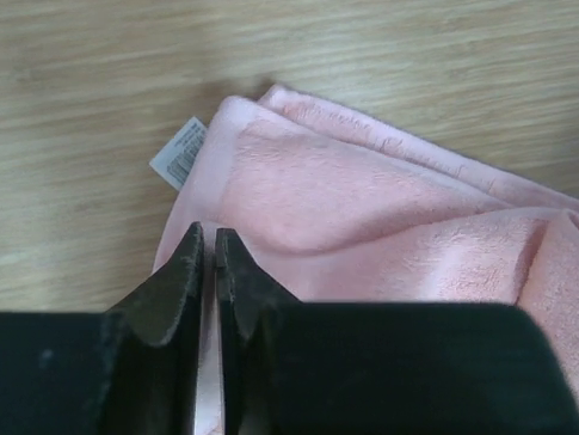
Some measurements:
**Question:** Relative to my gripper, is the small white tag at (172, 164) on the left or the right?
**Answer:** Left

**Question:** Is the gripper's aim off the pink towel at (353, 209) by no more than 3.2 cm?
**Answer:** No

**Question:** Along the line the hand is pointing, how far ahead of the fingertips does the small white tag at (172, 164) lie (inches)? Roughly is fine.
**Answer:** 2 in

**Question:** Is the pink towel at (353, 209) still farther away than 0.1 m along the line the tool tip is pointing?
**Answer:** No

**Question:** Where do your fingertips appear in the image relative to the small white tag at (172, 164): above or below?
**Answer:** Below

